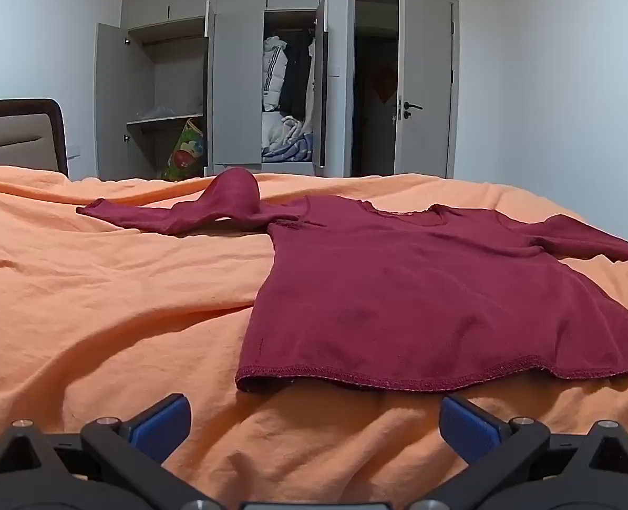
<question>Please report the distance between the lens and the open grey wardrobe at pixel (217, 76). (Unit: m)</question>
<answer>2.85</answer>
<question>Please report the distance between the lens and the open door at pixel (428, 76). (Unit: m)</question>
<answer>2.56</answer>
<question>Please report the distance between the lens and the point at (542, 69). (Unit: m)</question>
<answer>2.04</answer>
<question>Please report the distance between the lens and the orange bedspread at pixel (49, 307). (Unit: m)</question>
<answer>0.26</answer>
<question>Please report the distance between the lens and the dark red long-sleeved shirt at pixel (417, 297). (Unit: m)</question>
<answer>0.28</answer>
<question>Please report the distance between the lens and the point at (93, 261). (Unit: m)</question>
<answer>0.40</answer>
